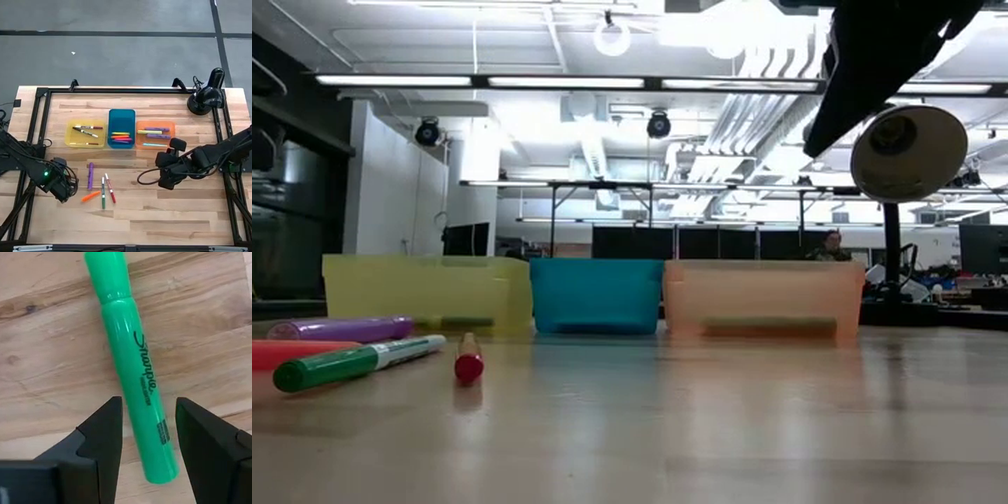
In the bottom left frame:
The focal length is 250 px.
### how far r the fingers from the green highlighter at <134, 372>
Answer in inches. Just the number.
0.7

